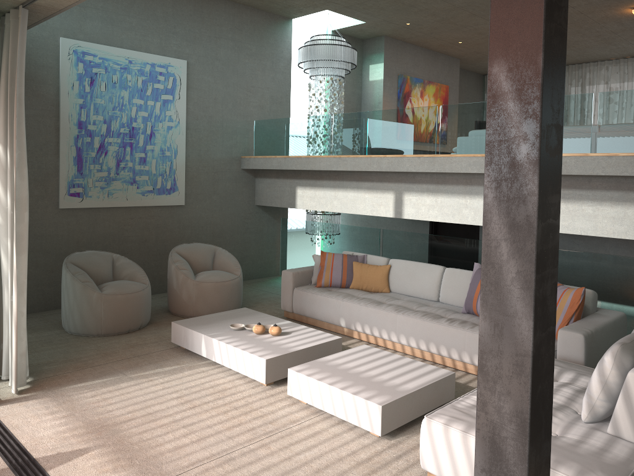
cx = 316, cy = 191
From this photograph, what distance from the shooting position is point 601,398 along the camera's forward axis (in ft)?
9.74

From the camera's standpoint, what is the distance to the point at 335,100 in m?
9.19

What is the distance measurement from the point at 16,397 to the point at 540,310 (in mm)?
4209

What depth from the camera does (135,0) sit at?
7.22 meters

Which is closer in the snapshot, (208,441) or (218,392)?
(208,441)

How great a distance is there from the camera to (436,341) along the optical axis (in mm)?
4989

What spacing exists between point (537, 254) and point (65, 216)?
259 inches

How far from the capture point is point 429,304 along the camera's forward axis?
576 centimetres

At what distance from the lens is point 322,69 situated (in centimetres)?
900

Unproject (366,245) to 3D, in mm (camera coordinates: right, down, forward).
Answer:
(702, 756, 7803)

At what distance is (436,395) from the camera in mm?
3971

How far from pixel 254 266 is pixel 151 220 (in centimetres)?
197

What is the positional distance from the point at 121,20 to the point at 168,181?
2187 millimetres

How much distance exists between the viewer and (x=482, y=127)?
5.88 meters

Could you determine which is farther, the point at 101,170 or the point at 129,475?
the point at 101,170

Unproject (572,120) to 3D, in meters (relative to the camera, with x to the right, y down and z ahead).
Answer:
(2.44, -0.68, 5.22)

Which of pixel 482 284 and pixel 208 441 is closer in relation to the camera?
pixel 482 284

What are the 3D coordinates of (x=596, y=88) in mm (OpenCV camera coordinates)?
(6049, -2242, 11840)

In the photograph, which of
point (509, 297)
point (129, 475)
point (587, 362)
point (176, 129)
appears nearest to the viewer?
point (509, 297)

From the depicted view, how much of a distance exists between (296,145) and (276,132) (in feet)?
1.60

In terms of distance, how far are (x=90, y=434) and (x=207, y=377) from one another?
3.85 feet

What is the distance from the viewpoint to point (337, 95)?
9233 millimetres

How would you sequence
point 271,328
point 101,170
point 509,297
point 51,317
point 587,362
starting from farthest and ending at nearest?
point 101,170
point 51,317
point 271,328
point 587,362
point 509,297
